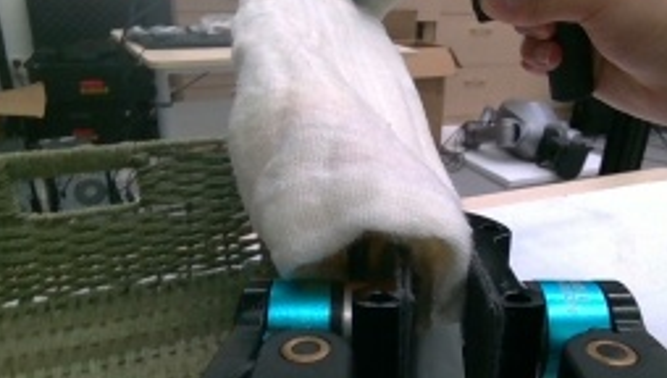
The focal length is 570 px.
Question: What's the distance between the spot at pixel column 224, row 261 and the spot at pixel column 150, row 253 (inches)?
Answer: 2.3

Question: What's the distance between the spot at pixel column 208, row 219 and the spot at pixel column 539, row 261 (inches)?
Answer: 11.9

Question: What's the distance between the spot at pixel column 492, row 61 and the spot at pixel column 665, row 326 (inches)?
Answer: 115.6

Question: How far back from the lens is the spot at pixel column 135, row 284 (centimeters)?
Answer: 45.1

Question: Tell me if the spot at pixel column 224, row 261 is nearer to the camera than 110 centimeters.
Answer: yep

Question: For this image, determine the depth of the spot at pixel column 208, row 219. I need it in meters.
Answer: 0.454

